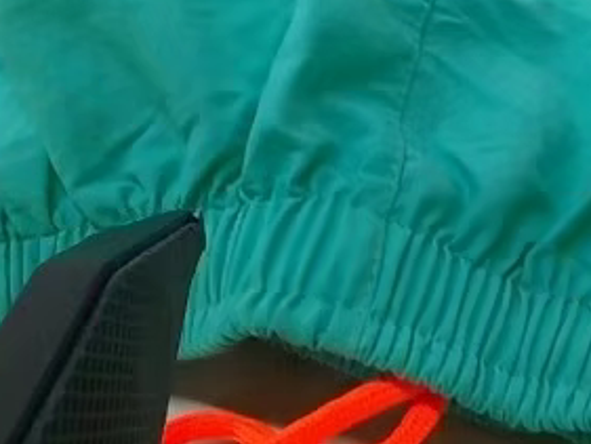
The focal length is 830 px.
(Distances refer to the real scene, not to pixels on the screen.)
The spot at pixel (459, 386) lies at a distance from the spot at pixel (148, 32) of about 9 centimeters.
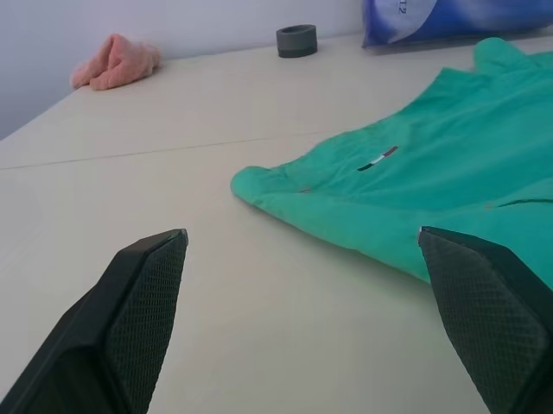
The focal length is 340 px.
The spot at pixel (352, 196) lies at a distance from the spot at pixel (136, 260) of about 16 centimeters.
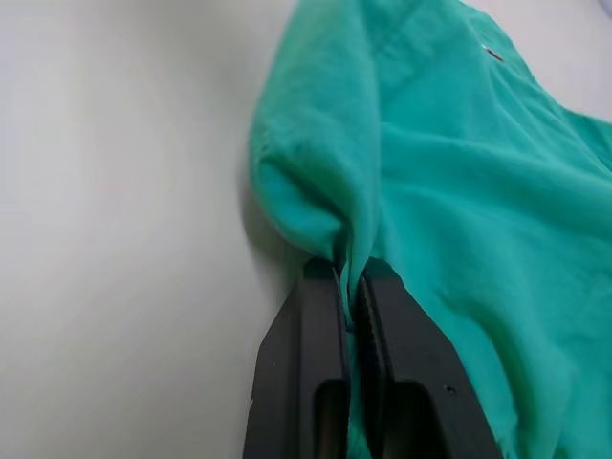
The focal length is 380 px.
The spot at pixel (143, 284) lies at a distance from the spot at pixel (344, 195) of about 5 centimeters.
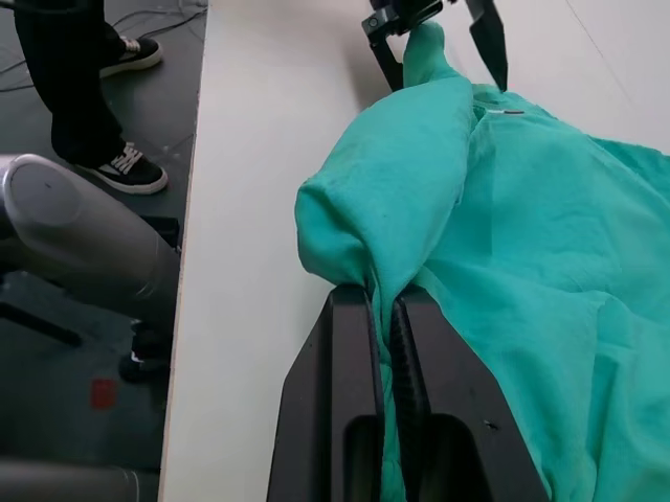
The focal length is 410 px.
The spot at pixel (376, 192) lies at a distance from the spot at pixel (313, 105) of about 23 centimeters.
